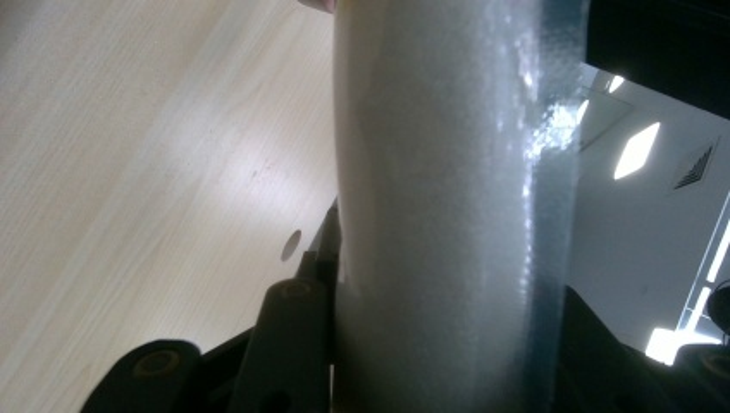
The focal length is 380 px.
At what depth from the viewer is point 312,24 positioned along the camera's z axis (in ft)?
1.032

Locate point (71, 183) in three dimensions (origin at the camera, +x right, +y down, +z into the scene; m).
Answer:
(-0.140, -0.011, 0.178)

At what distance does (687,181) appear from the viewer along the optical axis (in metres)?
1.866

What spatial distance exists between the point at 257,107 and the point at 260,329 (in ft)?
0.850

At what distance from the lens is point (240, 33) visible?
0.239 meters

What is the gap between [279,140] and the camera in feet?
1.156

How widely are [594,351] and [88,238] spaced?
0.234m

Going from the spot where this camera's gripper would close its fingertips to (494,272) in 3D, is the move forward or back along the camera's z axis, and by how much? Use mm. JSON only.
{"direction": "back", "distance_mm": 53}

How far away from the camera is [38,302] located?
19.0cm

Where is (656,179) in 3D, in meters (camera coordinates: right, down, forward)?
(1.551, -0.141, 1.969)

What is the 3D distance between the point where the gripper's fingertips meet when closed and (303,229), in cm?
44.1

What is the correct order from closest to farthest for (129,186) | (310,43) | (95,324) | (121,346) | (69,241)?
(69,241)
(129,186)
(95,324)
(121,346)
(310,43)

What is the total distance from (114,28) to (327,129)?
0.299m

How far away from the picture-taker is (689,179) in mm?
1859

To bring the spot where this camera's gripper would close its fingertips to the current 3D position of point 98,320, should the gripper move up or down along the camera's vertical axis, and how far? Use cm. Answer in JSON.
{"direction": "down", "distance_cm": 6.7}

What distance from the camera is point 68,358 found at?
0.751ft

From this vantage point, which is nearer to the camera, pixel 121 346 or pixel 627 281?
pixel 121 346

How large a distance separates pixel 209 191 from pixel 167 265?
0.063 metres

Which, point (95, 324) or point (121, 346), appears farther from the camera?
point (121, 346)

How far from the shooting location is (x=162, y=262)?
0.889 feet

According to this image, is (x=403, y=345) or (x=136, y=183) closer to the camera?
(x=403, y=345)

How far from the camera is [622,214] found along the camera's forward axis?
2065mm

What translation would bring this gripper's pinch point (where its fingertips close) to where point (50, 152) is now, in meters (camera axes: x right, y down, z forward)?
(-0.146, -0.030, 0.050)

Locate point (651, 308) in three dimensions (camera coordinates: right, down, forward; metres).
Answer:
(1.451, 0.518, 1.874)

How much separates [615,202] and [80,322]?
2471 millimetres

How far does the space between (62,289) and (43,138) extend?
9.0 centimetres

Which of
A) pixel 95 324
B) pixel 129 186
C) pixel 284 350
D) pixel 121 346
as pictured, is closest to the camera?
pixel 284 350
